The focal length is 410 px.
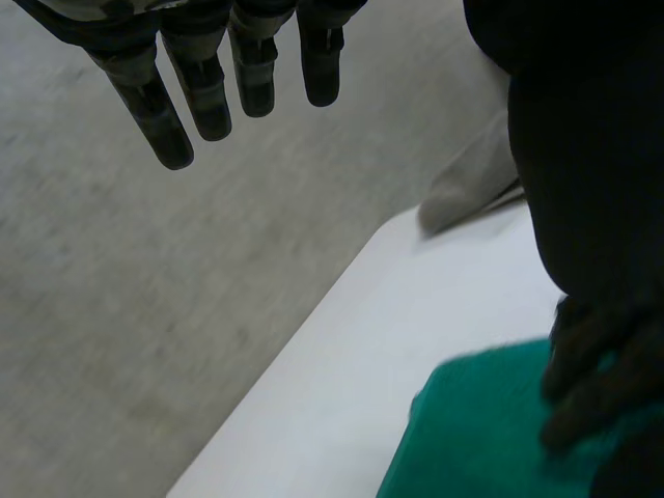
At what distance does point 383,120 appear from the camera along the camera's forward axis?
1078mm

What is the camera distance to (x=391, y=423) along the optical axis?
36.9 cm

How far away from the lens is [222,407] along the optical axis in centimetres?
65.5

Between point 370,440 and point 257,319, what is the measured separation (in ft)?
1.312

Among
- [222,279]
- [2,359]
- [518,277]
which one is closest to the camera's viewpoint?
[518,277]

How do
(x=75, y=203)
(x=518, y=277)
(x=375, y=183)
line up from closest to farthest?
(x=518, y=277)
(x=75, y=203)
(x=375, y=183)

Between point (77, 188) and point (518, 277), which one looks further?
point (77, 188)

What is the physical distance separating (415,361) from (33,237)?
538mm

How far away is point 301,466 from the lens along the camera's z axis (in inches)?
16.10

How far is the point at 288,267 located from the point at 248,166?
0.212m

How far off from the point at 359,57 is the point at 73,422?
1.017 meters

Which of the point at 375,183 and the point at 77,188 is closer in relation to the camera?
the point at 77,188

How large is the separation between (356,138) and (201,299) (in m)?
0.554

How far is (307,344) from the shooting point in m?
0.669

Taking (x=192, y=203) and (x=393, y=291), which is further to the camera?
(x=192, y=203)

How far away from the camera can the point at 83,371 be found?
1.830ft

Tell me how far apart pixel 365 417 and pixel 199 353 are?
354 millimetres

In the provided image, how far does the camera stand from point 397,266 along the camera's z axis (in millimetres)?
676

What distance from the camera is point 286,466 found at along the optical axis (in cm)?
42.6

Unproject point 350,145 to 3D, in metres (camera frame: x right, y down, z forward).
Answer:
(0.041, -0.257, 0.980)

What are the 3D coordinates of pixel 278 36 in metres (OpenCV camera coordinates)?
(-0.125, -0.496, 0.931)

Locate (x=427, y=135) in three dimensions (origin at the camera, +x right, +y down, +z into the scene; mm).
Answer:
(276, -340, 1181)

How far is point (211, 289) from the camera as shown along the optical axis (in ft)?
2.272
